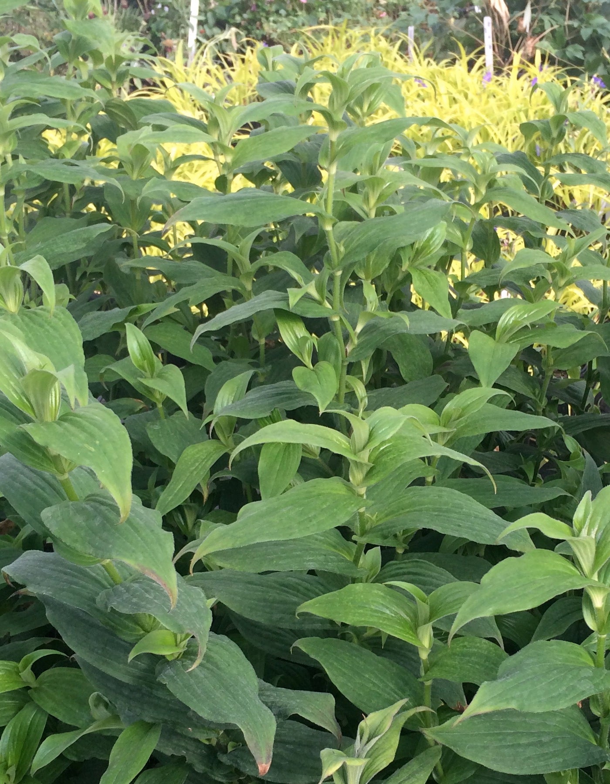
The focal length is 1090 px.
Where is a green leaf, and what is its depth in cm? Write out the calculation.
Position in the image: (523, 741)
Endpoints: (426, 735), (607, 752)
Apparent size = √((607 - 426)² + (752 - 735)²) = 182 px
Real size ≈ 15.4 cm
Depth = focal length × real size / apparent size = 1090 × 15.4 / 182 = 92.2 cm
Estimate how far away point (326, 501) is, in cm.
95.3
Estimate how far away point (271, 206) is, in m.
1.105
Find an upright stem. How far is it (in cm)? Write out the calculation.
Position in the image: (336, 261)
Endpoints: (331, 134), (340, 402)
Apparent size = √((340 - 331)² + (402 - 134)²) = 268 px
Real size ≈ 28.5 cm
Depth = focal length × real size / apparent size = 1090 × 28.5 / 268 = 115.9 cm
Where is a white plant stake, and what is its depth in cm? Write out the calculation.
Position in the image: (488, 47)
Endpoints: (487, 16), (489, 81)
Apparent size = √((489 - 487)² + (81 - 16)²) = 65 px
Real size ≈ 24.1 cm
Depth = focal length × real size / apparent size = 1090 × 24.1 / 65 = 404.1 cm
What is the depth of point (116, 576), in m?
0.957
